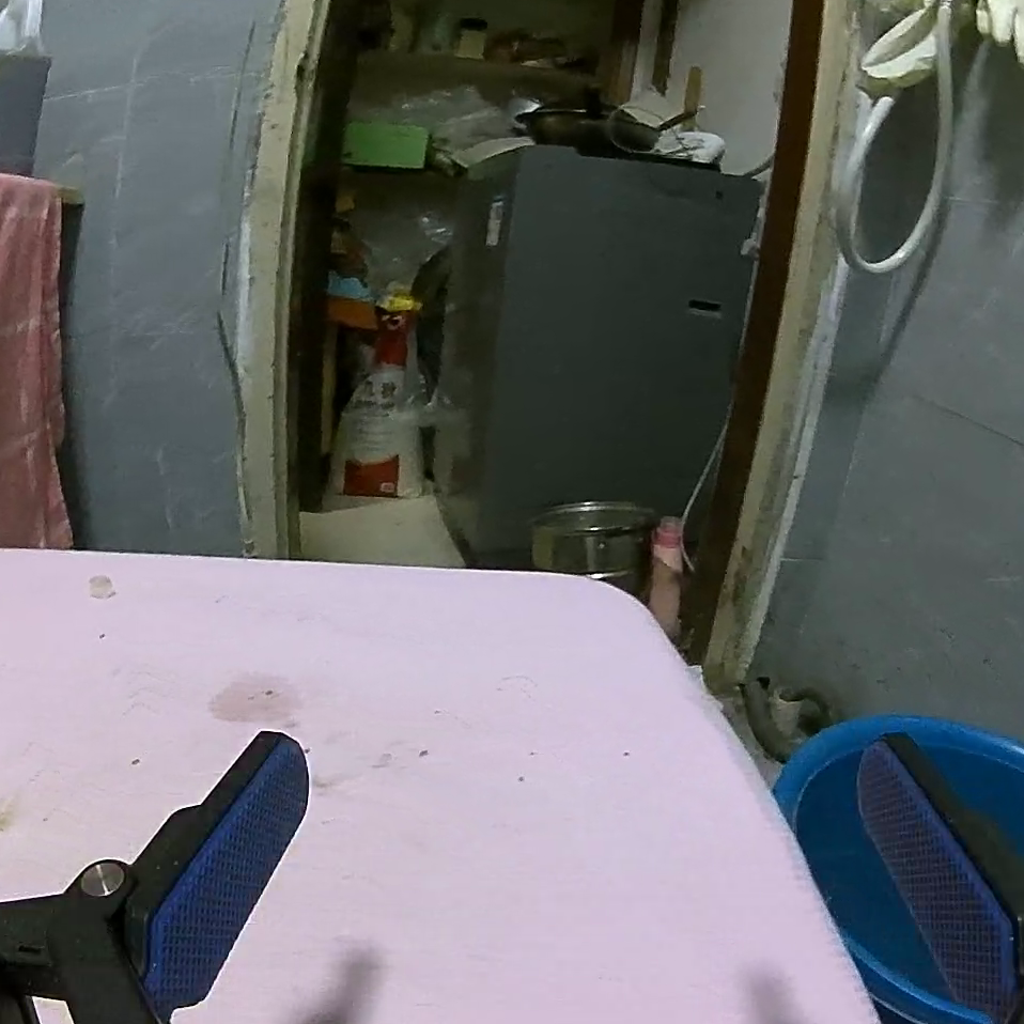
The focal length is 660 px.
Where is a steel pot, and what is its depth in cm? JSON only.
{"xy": [590, 536], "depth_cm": 104.6}
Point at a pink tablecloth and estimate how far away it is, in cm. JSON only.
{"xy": [414, 793], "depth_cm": 21.0}
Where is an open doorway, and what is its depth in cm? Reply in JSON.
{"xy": [531, 258], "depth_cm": 103.2}
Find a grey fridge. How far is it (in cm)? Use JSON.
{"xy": [606, 343], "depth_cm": 114.5}
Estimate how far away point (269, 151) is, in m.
0.553
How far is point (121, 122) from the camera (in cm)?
46.4
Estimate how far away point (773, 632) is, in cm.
105.5
